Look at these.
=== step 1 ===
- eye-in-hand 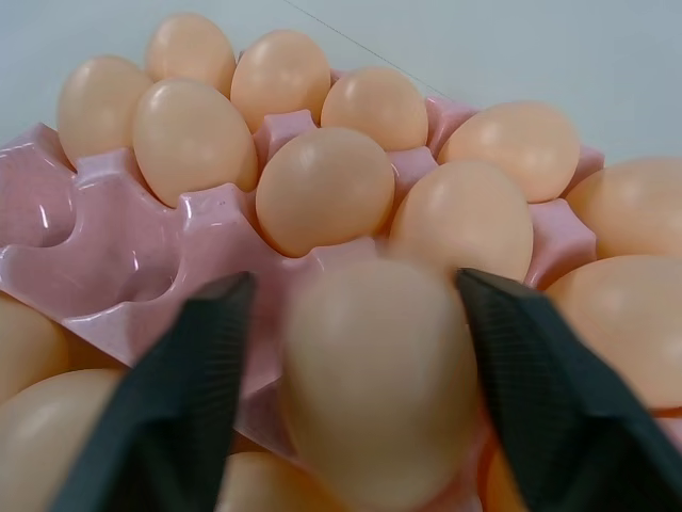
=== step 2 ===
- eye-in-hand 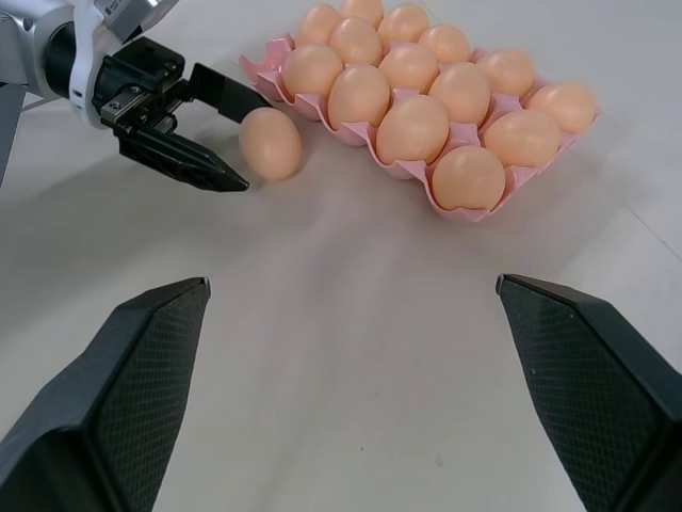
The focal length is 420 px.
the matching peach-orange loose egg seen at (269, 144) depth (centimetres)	26.2
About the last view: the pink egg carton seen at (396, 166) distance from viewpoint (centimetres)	25.8
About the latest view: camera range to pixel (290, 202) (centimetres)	27.5
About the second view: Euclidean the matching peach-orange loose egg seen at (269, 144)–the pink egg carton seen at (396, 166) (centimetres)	8.0
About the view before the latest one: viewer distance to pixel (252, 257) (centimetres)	10.9
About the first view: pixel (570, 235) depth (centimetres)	11.1
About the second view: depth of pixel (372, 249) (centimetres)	24.7
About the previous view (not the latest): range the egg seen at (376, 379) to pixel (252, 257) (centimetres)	5.1
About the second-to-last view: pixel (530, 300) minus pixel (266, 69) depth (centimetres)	-7.0
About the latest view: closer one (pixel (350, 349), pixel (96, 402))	pixel (96, 402)
